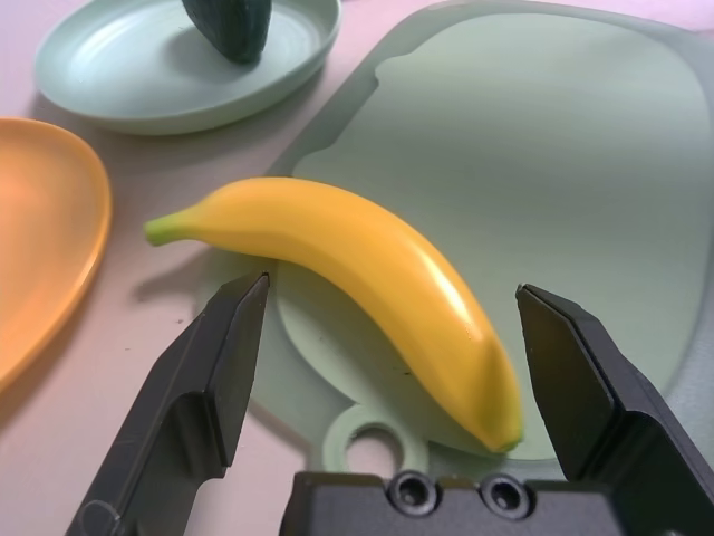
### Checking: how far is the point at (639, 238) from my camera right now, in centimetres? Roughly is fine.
About 20 centimetres.

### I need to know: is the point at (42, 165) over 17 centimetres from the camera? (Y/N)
Y.

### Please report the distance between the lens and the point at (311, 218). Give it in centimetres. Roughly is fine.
About 17 centimetres.

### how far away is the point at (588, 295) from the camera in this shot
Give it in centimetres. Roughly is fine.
About 18 centimetres.

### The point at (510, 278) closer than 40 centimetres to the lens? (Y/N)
Y.

